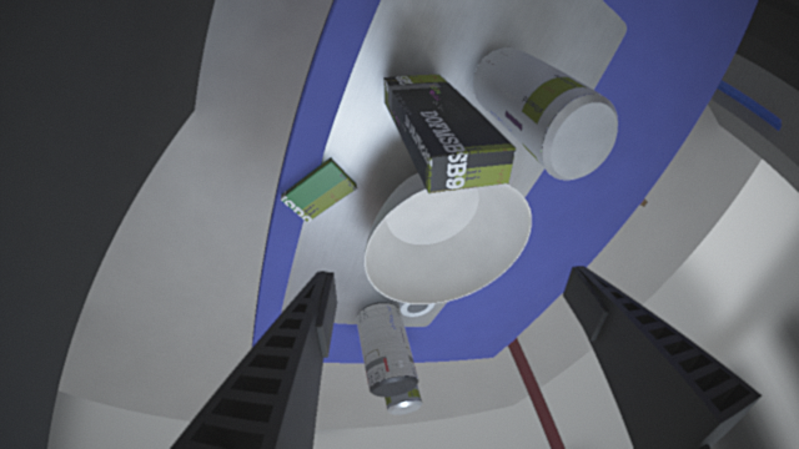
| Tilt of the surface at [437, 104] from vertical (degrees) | 0 deg |
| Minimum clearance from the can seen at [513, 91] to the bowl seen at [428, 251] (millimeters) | 38 millimetres |
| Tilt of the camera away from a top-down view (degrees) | 44 deg |
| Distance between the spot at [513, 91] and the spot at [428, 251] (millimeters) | 223 millimetres |
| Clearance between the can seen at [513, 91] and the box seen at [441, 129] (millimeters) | 30 millimetres |
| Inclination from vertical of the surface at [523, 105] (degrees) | 0 deg |
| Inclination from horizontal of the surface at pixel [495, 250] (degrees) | 66 deg |
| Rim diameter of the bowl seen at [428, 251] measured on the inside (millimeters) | 166 millimetres |
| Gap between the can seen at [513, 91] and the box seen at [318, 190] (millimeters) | 139 millimetres |
